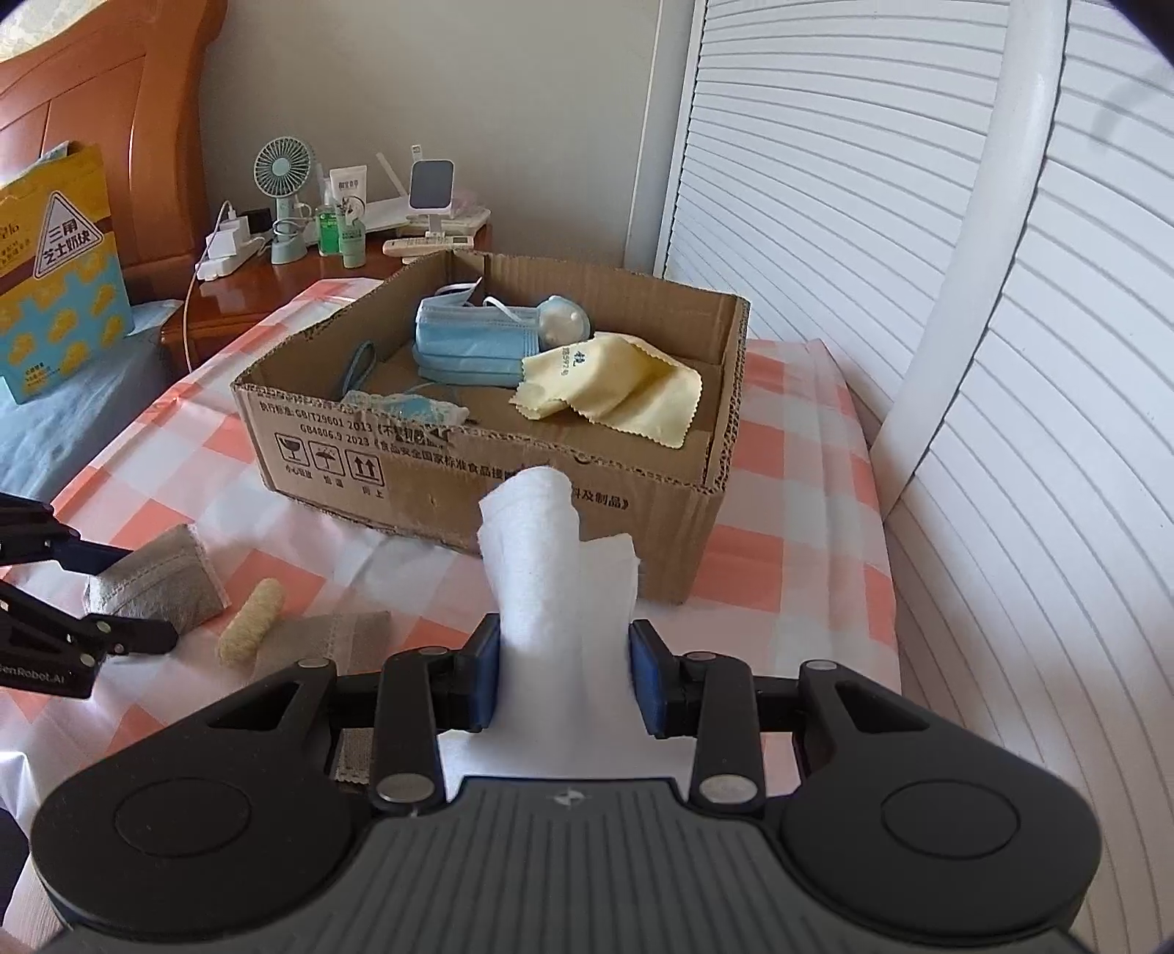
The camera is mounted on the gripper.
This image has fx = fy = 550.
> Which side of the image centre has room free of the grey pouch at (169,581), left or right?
right
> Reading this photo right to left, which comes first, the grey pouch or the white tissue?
the white tissue
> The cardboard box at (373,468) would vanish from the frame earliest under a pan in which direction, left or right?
right
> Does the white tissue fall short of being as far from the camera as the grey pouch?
yes
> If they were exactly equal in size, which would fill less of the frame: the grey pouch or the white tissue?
the grey pouch
